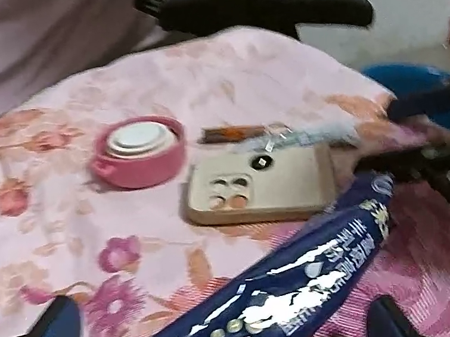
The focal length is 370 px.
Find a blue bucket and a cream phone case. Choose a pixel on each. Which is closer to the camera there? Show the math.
Blue bucket: at (404, 80), depth ≈ 44.5 cm
Cream phone case: at (288, 184), depth ≈ 18.4 cm
Depths: 18.4 < 44.5
Closer: cream phone case
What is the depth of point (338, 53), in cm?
147.7
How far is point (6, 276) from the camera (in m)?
0.156
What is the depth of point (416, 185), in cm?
17.5
